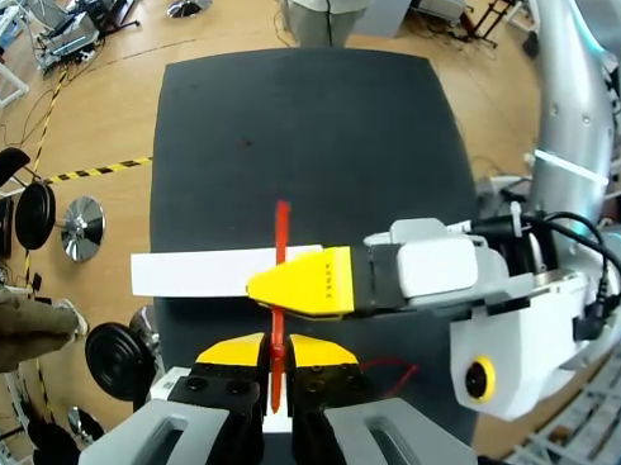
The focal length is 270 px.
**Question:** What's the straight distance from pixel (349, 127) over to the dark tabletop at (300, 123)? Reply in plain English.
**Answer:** The estimated distance from the dark tabletop at (300, 123) to pixel (349, 127) is 98 millimetres.

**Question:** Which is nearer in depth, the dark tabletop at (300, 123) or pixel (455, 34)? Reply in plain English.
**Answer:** From the camera's viewpoint, the closer of the dark tabletop at (300, 123) and pixel (455, 34) is the dark tabletop at (300, 123).

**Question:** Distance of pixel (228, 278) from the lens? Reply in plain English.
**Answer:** From the look of it, pixel (228, 278) is 342 millimetres from the camera.

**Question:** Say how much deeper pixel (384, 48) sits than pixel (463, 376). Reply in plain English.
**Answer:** Along the optical axis, pixel (384, 48) lies beyond pixel (463, 376) by 1361 millimetres.

